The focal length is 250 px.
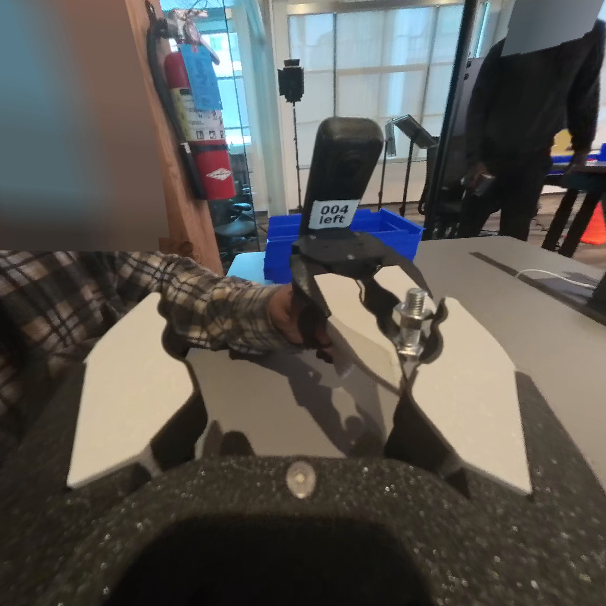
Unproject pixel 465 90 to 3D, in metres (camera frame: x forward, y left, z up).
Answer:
(1.692, -1.083, 1.417)

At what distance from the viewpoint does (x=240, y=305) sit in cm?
29.4

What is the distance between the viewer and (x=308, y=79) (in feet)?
13.825

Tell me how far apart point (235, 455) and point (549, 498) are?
6.4cm

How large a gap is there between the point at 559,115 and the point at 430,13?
4.590 m

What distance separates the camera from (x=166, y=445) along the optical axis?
0.198 ft

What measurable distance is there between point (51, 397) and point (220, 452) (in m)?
0.141

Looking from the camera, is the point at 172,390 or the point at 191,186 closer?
the point at 172,390

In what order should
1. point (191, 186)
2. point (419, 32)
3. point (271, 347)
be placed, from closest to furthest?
point (271, 347) → point (191, 186) → point (419, 32)

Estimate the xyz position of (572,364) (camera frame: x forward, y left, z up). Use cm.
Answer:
(29.7, -31.5, -7.2)

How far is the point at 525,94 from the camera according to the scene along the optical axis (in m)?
1.131

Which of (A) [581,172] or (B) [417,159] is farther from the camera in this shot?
(B) [417,159]

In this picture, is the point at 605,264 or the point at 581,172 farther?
the point at 605,264

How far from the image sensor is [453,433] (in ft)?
0.201

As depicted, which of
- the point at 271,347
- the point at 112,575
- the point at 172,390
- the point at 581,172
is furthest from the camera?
the point at 581,172

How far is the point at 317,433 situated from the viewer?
240mm

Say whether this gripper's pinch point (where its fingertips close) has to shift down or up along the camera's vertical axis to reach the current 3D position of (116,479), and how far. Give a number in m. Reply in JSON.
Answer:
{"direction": "down", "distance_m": 0.046}

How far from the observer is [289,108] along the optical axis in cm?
420.4

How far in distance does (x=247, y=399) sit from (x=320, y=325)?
154mm

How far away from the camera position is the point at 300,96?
2966mm

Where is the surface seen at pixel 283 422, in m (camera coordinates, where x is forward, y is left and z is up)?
(0.252, 0.019, -0.118)

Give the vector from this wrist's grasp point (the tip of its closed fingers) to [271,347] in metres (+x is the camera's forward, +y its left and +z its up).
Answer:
(0.169, 0.038, -0.064)

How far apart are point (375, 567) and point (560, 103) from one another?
1.813 metres

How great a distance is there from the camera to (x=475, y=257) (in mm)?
589

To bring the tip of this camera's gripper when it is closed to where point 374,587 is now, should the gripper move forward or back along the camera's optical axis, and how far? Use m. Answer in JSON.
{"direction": "back", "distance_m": 0.106}

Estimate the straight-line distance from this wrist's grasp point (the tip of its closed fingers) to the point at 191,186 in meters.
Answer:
0.670

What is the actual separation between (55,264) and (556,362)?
54.2 cm
